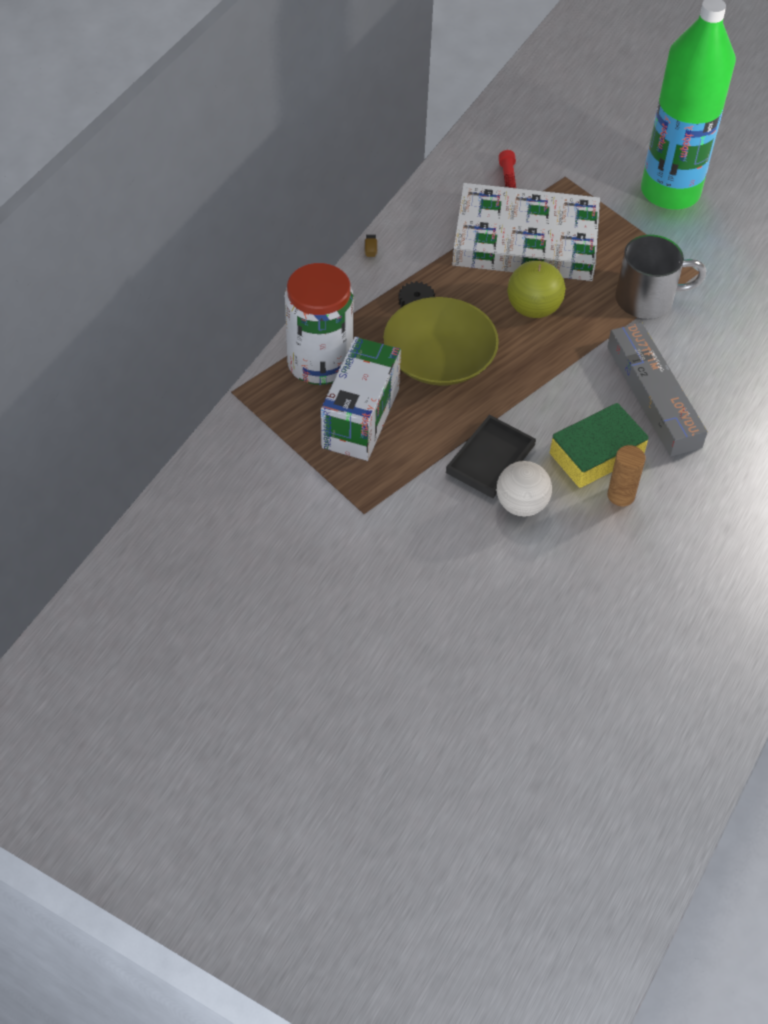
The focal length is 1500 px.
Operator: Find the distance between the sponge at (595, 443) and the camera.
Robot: It's roughly 1.85 meters from the lens.
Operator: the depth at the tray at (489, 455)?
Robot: Close to 1.87 meters.
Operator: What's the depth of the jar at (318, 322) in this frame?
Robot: Maybe 1.83 meters.
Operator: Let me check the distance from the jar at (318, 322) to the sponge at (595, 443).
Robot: That's roughly 0.37 meters.
